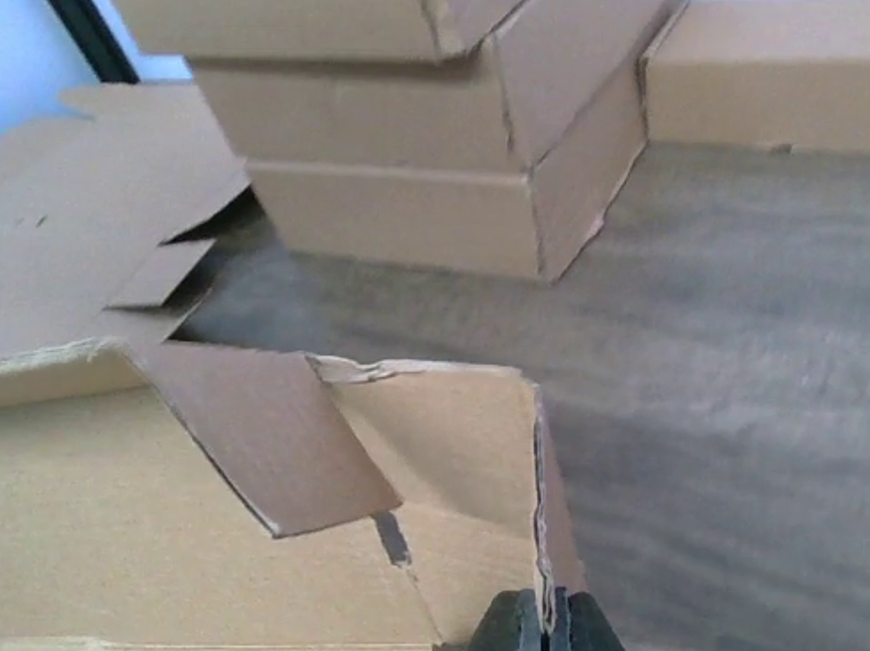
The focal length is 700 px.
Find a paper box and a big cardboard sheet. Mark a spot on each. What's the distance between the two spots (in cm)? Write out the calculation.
Paper box: at (491, 109), depth ≈ 29.7 cm
Big cardboard sheet: at (80, 201), depth ≈ 53.2 cm
Difference in the image plane ≈ 33.2 cm
Depth difference = 53.2 − 29.7 = 23.5 cm
Straight-line distance = √(difference in the image plane² + depth difference²) = √(33.2² + 23.5²) = 40.7 cm
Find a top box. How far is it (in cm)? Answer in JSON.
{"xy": [298, 9], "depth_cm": 28.2}
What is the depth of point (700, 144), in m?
0.427
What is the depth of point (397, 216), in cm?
37.1
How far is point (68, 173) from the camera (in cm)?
57.4
